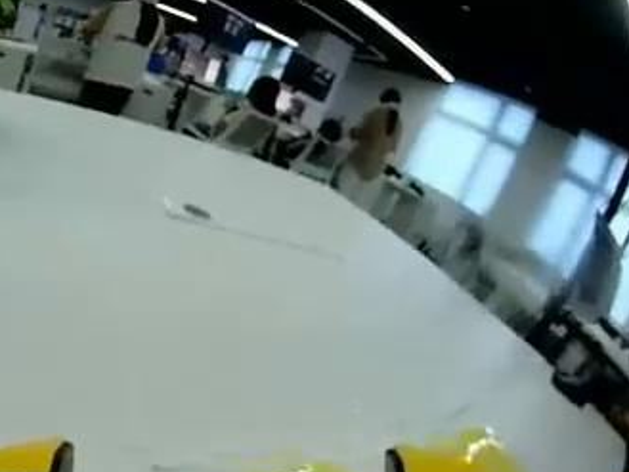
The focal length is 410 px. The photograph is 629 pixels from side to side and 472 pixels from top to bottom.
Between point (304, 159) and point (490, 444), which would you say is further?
point (304, 159)

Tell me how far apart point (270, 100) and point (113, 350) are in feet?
8.131

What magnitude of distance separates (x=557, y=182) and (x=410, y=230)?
6.329 feet

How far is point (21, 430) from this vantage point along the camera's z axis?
0.133 meters

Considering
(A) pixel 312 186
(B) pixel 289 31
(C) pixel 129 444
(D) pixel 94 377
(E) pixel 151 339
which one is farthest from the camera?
(B) pixel 289 31

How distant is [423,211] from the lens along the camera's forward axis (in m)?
4.825

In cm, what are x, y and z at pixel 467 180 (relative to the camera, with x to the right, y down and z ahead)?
(192.9, -69.5, 477.7)

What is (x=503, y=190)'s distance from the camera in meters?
4.451

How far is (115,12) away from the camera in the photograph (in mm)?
2035

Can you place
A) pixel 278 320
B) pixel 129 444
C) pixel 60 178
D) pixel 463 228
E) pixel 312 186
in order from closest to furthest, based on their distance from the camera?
pixel 129 444, pixel 278 320, pixel 60 178, pixel 312 186, pixel 463 228

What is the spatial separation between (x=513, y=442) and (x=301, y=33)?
6.708 metres

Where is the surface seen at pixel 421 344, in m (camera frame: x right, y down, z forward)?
(0.136, 0.131, 0.478)

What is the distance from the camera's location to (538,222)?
408.5 cm

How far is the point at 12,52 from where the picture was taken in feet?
6.539

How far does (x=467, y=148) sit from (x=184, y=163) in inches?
188.17

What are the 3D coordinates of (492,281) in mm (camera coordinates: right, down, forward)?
(1057, 247, 2210)

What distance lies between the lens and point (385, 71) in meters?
5.867

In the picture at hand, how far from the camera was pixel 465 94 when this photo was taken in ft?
16.265

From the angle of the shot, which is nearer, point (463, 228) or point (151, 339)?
point (151, 339)

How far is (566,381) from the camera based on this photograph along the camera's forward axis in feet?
1.998

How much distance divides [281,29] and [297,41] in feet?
1.016

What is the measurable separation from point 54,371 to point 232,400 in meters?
0.110

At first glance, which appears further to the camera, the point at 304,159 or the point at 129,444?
the point at 304,159
